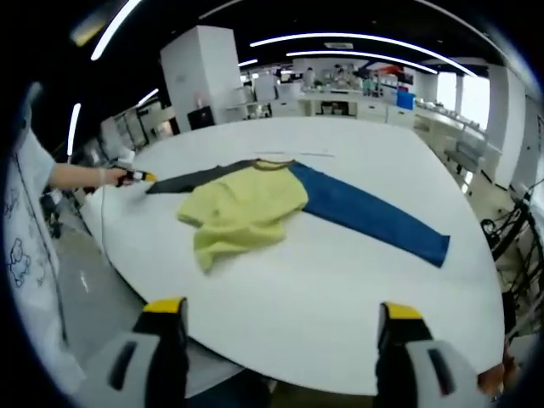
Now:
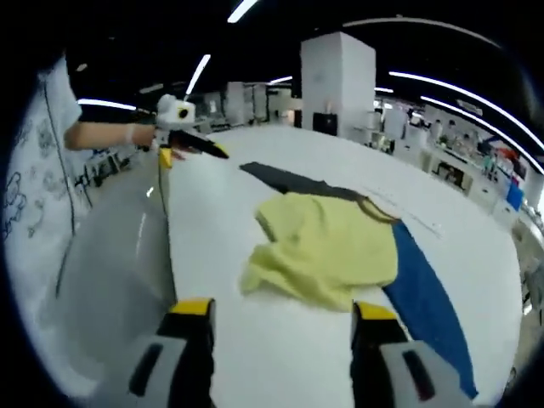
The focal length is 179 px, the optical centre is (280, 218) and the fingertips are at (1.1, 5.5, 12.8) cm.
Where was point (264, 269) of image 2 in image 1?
[208, 246]
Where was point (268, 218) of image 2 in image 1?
[189, 214]
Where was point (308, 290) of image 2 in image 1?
[248, 239]
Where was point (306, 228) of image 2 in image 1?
[220, 202]
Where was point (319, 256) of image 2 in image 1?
[240, 214]
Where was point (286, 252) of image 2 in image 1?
[215, 224]
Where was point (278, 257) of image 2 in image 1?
[213, 231]
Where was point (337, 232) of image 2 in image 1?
[246, 193]
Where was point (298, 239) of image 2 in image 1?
[218, 211]
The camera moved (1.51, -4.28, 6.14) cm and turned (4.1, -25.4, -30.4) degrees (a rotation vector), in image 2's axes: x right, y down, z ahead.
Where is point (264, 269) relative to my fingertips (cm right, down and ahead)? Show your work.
In image 1: (208, 246)
Lens distortion: too large to triangulate
Estimated depth ≈ 26.1 cm
Right of the camera ≈ -2.4 cm
Down from the camera ≈ 7.7 cm
Offset = (right, down, depth) - fingertips = (-2.4, 7.7, 26.1) - (1.1, 5.5, 12.8) = (-3.5, 2.2, 13.3) cm
Is that point where the fingertips would close? no
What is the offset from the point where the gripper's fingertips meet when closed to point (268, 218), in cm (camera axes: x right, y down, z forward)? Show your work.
In image 1: (189, 214)
Lens distortion: too large to triangulate
Estimated depth ≈ 38.8 cm
Right of the camera = (x - centre x) · depth / focal length = (268 - 280) · 38.8 / 179 = -2.6 cm
Down from the camera = (y - centre y) · depth / focal length = (218 - 218) · 38.8 / 179 = 0.0 cm
Offset = (right, down, depth) - fingertips = (-2.6, 0.0, 38.8) - (1.1, 5.5, 12.8) = (-3.7, -5.5, 26.0) cm
Is that point where the fingertips would close? no
